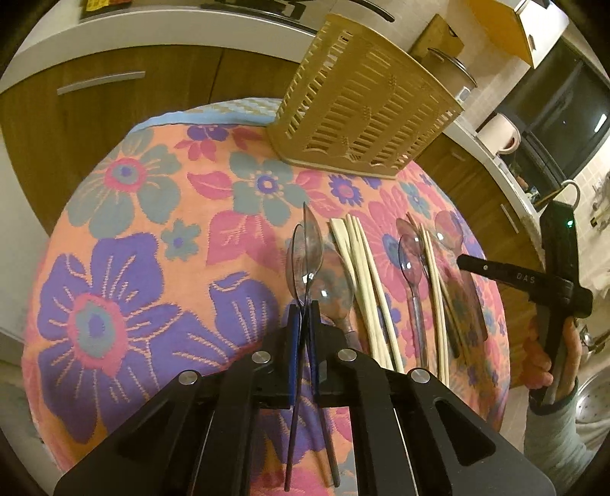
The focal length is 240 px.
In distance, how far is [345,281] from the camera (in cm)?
17.1

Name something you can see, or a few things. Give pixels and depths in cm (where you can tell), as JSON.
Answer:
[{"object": "tan slotted utensil basket", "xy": [366, 107], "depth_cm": 16.8}, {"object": "floral cloth", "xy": [114, 267], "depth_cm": 10.2}, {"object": "steel bowl", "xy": [595, 393]}, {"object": "dark oven door", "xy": [564, 115]}, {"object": "white mug", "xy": [500, 134]}]

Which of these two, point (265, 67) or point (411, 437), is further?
point (265, 67)

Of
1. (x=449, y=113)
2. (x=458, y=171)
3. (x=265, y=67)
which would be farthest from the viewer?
(x=458, y=171)

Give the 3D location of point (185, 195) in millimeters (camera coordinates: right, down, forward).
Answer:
(-84, -41, 146)

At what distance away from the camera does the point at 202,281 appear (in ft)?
0.412

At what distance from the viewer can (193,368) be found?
10.1cm

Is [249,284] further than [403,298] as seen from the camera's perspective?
No

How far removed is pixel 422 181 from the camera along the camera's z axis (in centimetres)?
35.5

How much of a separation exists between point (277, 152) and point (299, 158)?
0.072ft

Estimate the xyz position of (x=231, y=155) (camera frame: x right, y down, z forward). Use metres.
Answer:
(-0.064, -0.085, 0.184)

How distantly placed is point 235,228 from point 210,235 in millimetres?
18

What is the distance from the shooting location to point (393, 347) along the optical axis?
0.523 feet

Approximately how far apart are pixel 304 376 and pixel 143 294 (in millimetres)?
102

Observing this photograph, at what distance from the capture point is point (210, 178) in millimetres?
162

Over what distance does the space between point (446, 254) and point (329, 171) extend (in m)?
0.189

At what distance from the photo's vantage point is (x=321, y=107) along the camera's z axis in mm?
164

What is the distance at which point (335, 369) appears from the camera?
0.254 feet
